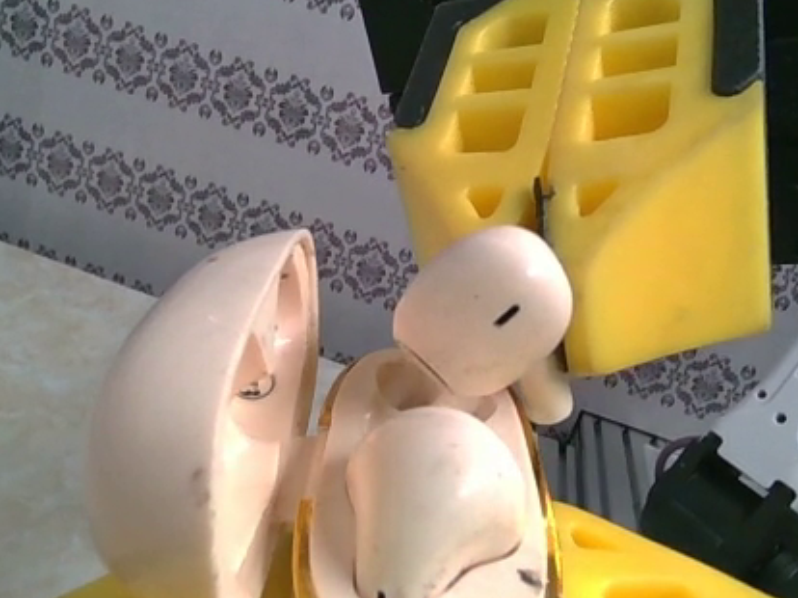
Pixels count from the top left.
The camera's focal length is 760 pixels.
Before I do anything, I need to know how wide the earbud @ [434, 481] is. 1.4 cm, roughly.
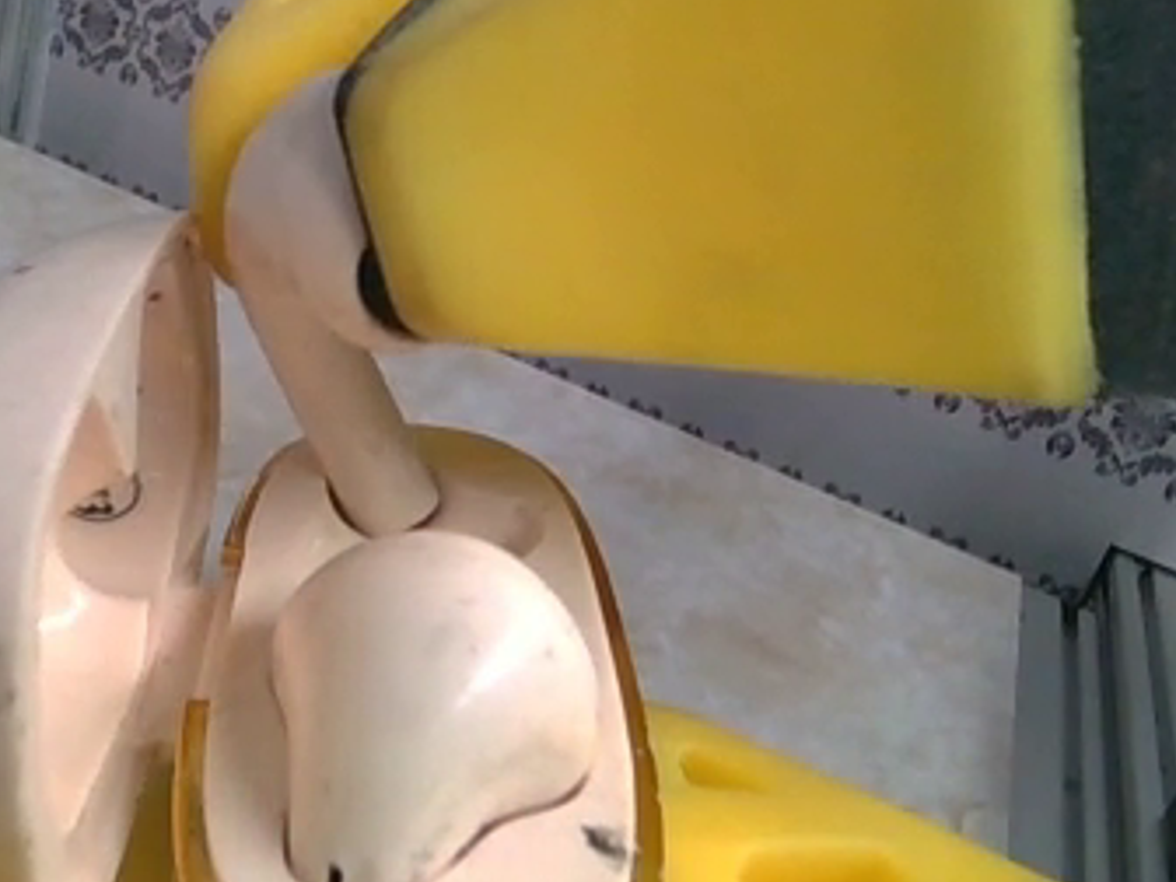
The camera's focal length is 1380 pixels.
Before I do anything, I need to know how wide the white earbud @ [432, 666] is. 1.6 cm, roughly.
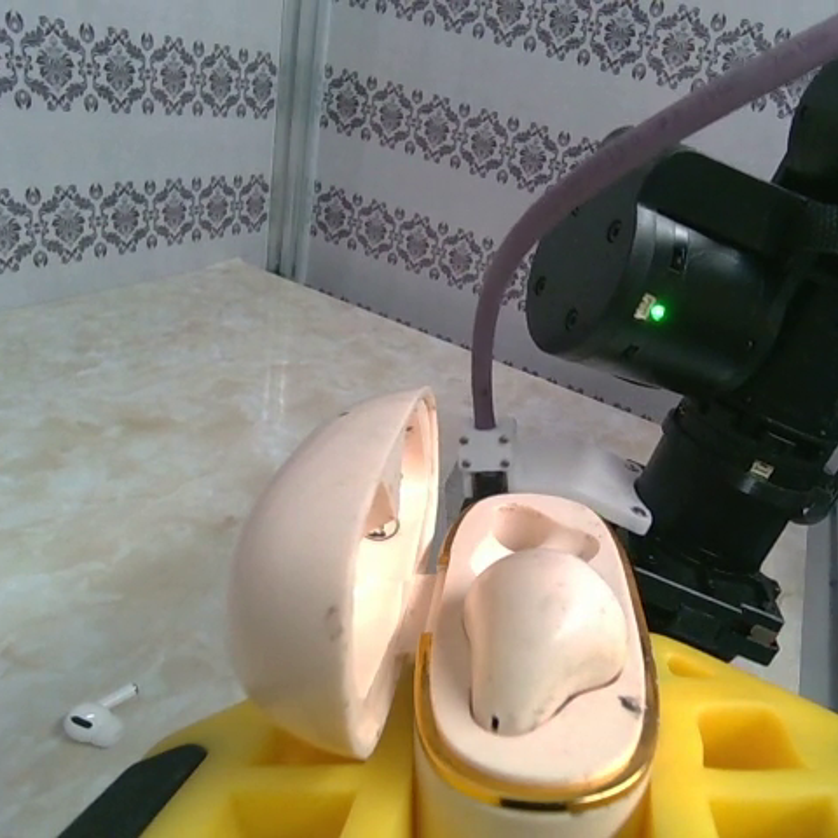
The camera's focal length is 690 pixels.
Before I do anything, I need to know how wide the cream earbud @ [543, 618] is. 1.4 cm, roughly.
